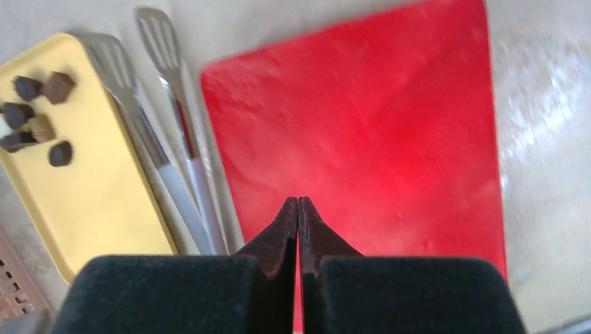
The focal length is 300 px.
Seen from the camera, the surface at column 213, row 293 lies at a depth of 32 mm.
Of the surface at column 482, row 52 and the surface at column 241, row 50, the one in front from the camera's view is the surface at column 482, row 52.
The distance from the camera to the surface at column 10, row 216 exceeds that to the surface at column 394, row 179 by 247 mm.
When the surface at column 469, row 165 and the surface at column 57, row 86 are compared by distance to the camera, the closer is the surface at column 469, row 165.
